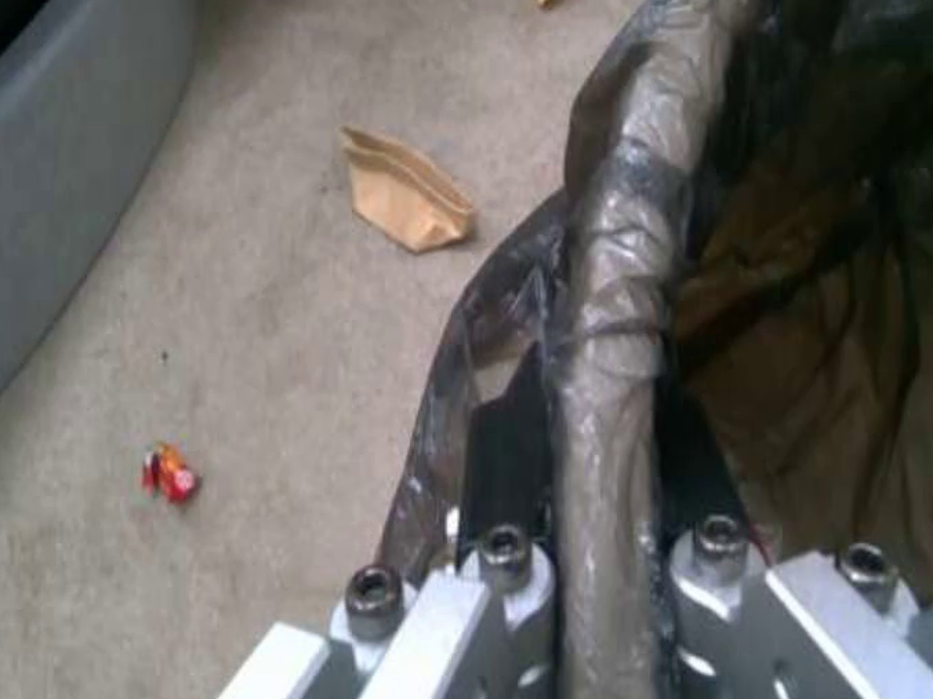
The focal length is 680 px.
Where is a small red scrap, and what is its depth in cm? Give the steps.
Location: (166, 474)
Edge pixels: (146, 454), (189, 497)
Size in pixels = √((189 - 146)² + (497 - 454)²) = 61 px
True size ≈ 5.6 cm
Depth = focal length × true size / size in pixels = 680 × 5.6 / 61 = 62.4 cm
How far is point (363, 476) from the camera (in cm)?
65.4
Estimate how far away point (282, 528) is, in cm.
63.1
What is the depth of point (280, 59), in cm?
101.7
